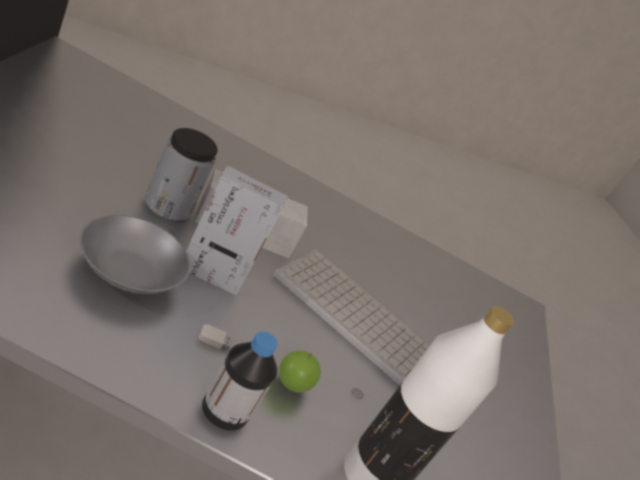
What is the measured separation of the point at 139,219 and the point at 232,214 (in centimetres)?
15.6

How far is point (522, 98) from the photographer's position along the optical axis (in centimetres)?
384.0

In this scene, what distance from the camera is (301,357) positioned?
3.419ft

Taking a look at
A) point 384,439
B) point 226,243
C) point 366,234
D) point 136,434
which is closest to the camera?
point 384,439

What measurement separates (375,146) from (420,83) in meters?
0.43

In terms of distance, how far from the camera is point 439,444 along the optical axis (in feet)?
3.00

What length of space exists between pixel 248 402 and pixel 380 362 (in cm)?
31.8

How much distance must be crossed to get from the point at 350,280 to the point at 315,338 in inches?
6.86

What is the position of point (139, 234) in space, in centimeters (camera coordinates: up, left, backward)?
(0.8, 27.6, -114.6)

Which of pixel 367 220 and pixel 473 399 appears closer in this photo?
pixel 473 399

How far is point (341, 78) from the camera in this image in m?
3.55

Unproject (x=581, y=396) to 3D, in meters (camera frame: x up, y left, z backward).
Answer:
(-0.547, -0.914, -2.618)

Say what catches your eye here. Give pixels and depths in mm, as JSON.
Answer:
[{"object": "bottle", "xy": [431, 402], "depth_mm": 878}, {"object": "bowl", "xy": [134, 254], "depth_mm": 1130}]

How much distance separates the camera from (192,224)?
4.143 ft

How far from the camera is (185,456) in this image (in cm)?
167.2

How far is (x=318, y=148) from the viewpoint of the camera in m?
3.20

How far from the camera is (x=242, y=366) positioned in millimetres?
906

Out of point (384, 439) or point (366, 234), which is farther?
point (366, 234)
